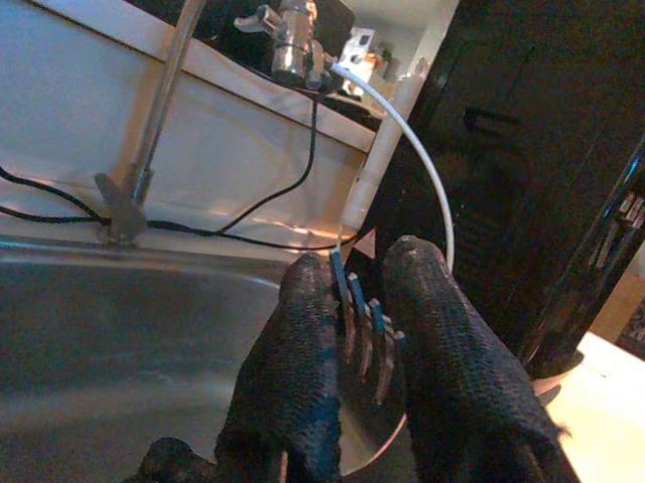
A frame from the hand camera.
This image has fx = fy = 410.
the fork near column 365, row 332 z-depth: 82 mm.
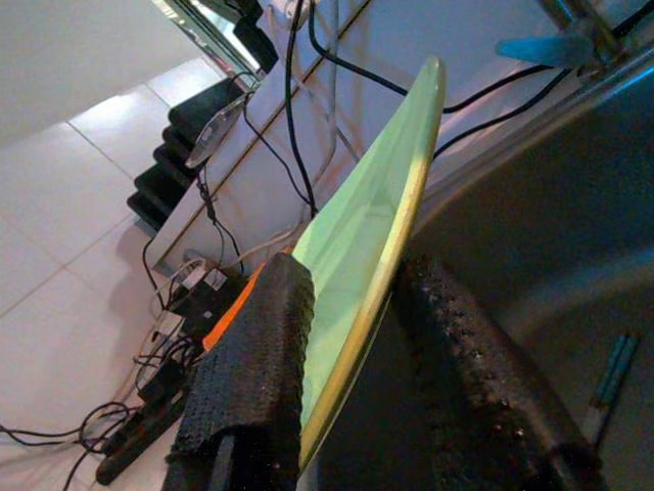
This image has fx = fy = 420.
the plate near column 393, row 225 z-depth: 92 mm.
